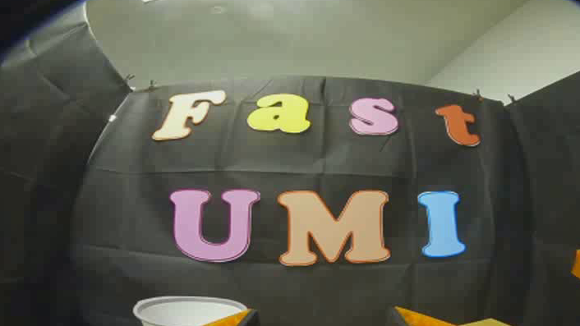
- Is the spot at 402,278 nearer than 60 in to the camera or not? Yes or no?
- Yes.
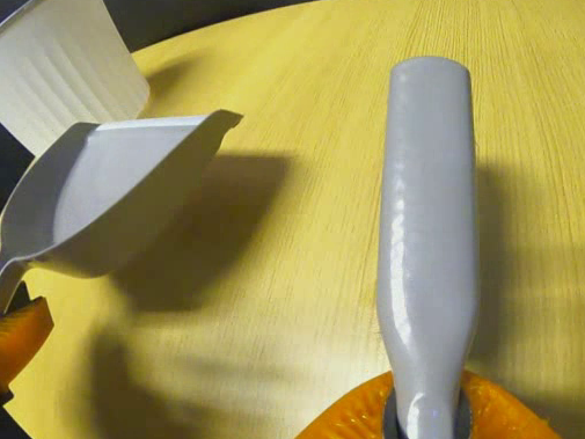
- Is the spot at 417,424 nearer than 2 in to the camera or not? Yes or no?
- No.
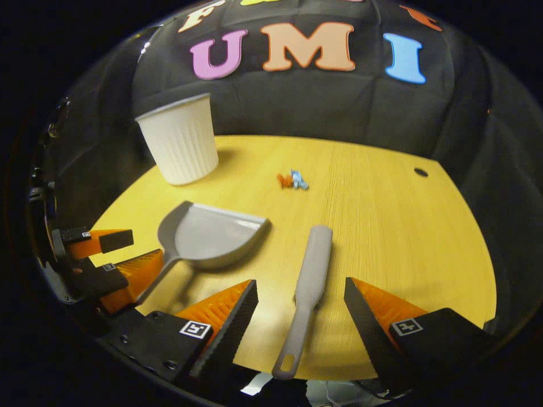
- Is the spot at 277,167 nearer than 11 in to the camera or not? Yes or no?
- No.
